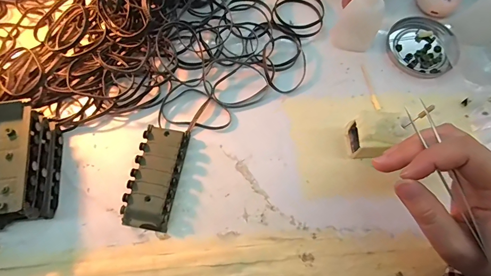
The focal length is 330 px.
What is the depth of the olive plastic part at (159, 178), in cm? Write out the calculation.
Edge pixels: (166, 128), (142, 228)
Actual size ~ 9.9 cm
Apparent size = sqrt((166 - 142)**2 + (228 - 128)**2) = 103 px
Distance = focal length * actual size / apparent size = 330 * 9.9 / 103 = 31.7 cm
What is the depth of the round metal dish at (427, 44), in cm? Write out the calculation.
Edge pixels: (386, 47), (459, 47)
Actual size ~ 8.6 cm
Apparent size = 459 - 386 = 73 px
Distance = focal length * actual size / apparent size = 330 * 8.6 / 73 = 38.9 cm
